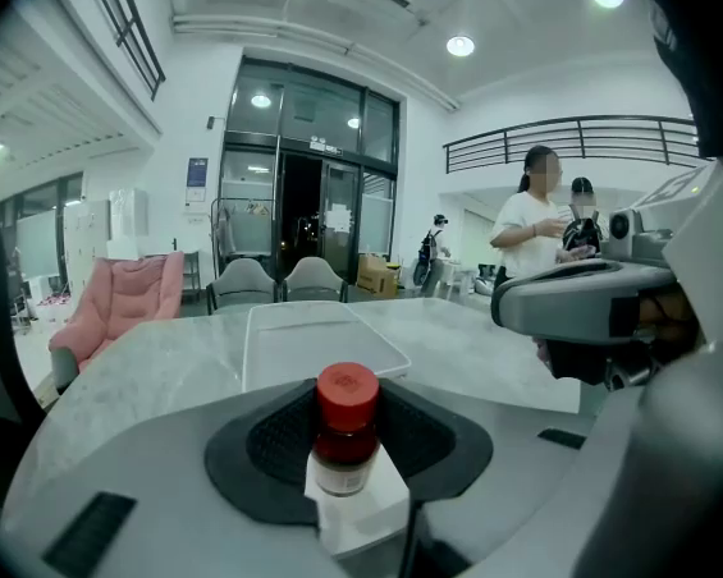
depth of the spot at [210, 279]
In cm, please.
about 265.0 cm
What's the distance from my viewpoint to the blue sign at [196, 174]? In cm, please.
about 210.3 cm
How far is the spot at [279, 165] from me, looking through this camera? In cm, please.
about 298.3 cm
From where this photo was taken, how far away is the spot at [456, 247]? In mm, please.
about 5628 mm
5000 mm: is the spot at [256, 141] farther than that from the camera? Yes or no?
no
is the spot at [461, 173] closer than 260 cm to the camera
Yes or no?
no
